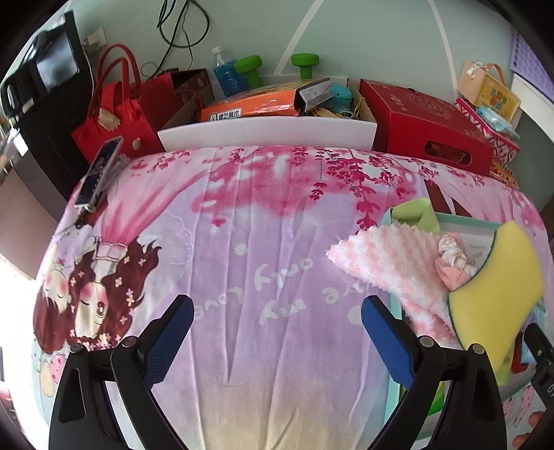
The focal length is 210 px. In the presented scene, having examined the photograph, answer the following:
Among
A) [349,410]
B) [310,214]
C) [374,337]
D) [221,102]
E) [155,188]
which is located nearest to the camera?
[374,337]

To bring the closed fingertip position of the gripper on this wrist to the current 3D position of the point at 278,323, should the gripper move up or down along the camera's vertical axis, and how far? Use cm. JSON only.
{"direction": "down", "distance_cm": 4.2}

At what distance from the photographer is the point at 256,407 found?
138mm

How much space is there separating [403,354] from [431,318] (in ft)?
0.309

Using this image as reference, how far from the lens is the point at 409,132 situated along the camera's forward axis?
32.2cm

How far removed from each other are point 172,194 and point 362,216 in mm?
260

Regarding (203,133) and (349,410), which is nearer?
(349,410)

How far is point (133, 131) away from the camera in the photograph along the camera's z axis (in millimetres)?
350

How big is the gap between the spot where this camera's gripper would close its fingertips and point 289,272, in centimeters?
7.7

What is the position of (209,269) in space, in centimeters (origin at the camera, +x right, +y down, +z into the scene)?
(-6.9, 3.3, 21.3)

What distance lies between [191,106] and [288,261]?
484 mm

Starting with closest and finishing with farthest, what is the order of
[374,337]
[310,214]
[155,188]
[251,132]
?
[374,337], [310,214], [155,188], [251,132]

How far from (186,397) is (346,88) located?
672mm

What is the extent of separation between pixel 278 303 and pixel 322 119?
0.928ft

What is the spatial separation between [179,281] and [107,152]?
0.349 meters

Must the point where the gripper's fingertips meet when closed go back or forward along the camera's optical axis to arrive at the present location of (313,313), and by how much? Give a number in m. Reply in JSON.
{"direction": "forward", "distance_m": 0.052}

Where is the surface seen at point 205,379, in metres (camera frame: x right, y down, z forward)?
(-0.063, 0.127, 0.153)

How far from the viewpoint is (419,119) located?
0.302 m

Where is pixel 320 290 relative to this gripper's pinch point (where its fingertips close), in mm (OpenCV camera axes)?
(42, 15, 64)

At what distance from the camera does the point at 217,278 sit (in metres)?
0.207

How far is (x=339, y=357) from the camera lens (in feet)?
0.520

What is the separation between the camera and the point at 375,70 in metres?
0.413

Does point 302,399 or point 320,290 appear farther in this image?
point 320,290

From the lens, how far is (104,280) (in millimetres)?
210

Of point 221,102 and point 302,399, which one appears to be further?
point 221,102

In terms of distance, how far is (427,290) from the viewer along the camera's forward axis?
0.415ft

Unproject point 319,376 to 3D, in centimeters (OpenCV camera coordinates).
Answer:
(3.7, 11.8, 15.1)
